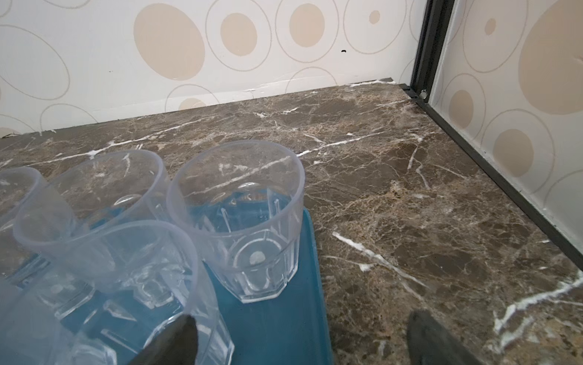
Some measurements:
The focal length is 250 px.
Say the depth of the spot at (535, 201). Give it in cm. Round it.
Roughly 29 cm
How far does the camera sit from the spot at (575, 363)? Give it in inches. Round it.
Roughly 6 in
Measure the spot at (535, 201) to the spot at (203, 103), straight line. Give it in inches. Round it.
Roughly 20 in
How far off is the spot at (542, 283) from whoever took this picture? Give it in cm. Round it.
Roughly 18 cm
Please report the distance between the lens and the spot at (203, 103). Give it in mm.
Roughly 471 mm
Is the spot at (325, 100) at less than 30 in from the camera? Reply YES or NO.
YES
